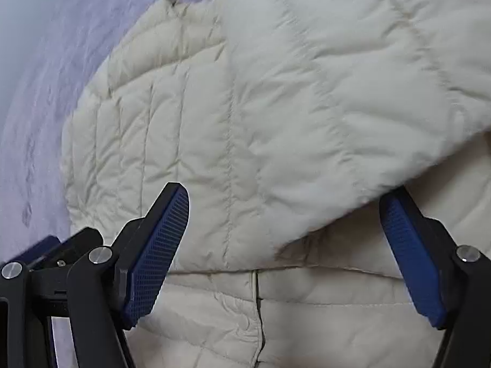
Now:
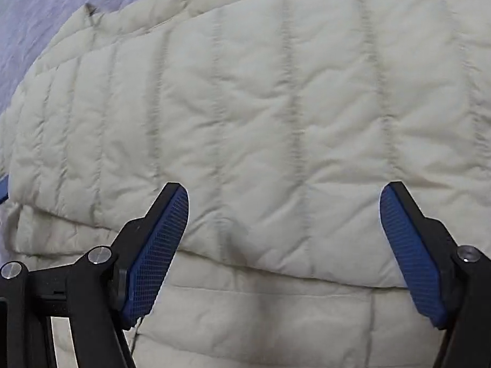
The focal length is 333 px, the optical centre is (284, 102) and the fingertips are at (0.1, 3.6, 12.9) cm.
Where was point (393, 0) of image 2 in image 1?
out of view
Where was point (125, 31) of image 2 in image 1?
[222, 19]
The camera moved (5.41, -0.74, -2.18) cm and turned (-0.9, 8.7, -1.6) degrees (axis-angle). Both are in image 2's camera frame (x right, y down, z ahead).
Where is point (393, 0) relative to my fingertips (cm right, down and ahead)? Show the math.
Match in image 1: out of view, so can't triangulate
Estimated depth ≈ 15.2 cm
Right of the camera ≈ 5.4 cm
Down from the camera ≈ -5.0 cm
From the fingertips = (right, down, depth) - fingertips = (5.4, -5.0, 15.2) - (0.1, 3.6, 12.9) = (5.3, -8.6, 2.3) cm
Would the fingertips close on that exact spot? no
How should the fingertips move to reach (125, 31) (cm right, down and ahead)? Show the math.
Match in image 1: (222, 19)
Lens distortion: too large to triangulate
Estimated depth ≈ 25.9 cm
Right of the camera ≈ -13.7 cm
Down from the camera ≈ -6.1 cm
From the fingertips = (right, down, depth) - fingertips = (-13.7, -6.1, 25.9) - (0.1, 3.6, 12.9) = (-13.8, -9.7, 13.0) cm
Would the fingertips close on that exact spot? no
